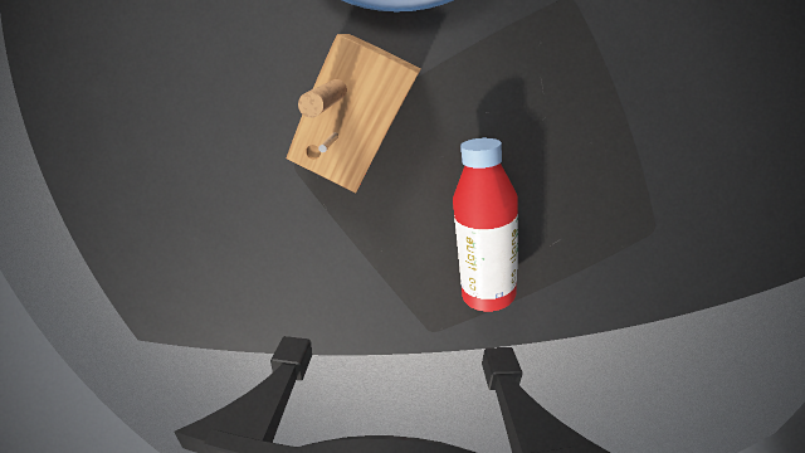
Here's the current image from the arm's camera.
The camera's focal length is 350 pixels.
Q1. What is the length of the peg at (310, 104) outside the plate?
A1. 5.4 centimetres

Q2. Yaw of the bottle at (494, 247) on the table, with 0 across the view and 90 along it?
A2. 80 degrees

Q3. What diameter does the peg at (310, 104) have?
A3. 1.5 centimetres

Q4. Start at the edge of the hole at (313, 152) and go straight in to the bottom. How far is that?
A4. 0.4 centimetres

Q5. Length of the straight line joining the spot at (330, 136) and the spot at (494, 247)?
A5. 14.7 centimetres

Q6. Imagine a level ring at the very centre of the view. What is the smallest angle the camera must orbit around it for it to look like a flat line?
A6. 59 degrees

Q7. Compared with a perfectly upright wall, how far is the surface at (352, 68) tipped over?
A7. 90 degrees

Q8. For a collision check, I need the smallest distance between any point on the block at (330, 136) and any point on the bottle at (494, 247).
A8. 5.2 centimetres

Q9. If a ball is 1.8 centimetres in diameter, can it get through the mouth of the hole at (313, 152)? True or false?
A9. False

